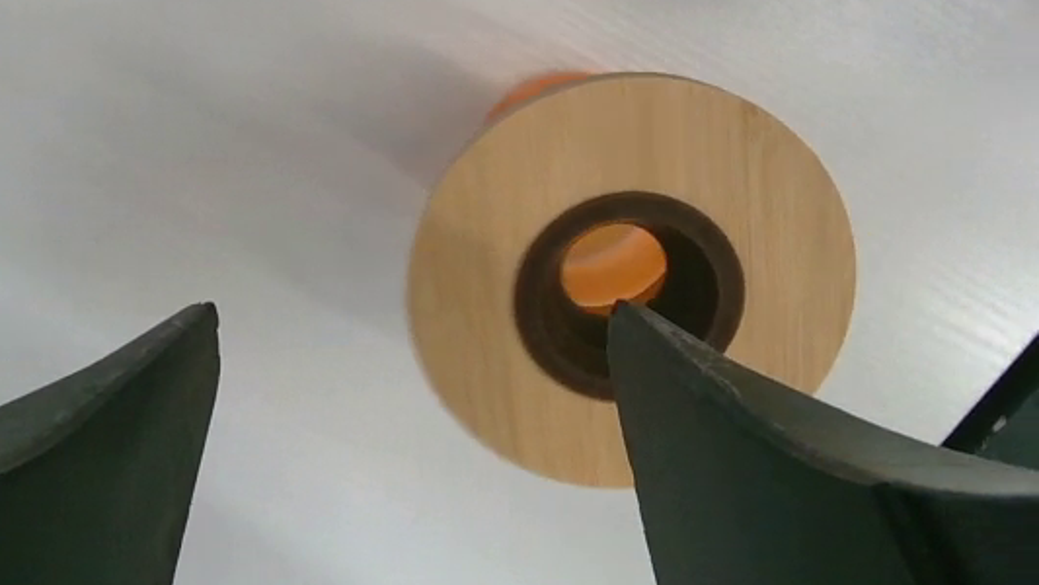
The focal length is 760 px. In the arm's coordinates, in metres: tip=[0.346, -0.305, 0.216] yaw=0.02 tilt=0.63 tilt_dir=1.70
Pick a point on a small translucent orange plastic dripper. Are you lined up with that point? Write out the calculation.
Small translucent orange plastic dripper: pixel (616, 264)
Going straight down, the gripper lands at: (435, 230)
Offset right in the image: about 0.054 m
Offset up in the image: about -0.014 m
Image right, in the arm's axes = (cos(yaw), sin(yaw)) = (cos(0.02), sin(0.02)) = (1.000, 0.020)
Image up, in the arm's axes = (-sin(yaw), cos(yaw)) = (-0.020, 1.000)
Move = offset right * image right + offset up * image up = 0.054 * (1.000, 0.020) + (-0.014) * (-0.020, 1.000) = (0.054, -0.013) m
Goal = tip + move = (0.346, -0.305) + (0.054, -0.013) = (0.400, -0.318) m
Length of the move = sqrt(0.054^2 + (-0.013)^2) = 0.056 m
Lined up (within 0.02 m)? 0.056 >= 0.02, so no
